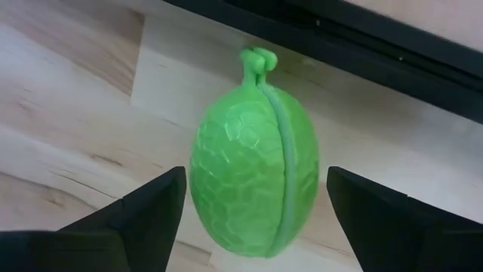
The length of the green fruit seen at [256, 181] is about 8.2 centimetres.
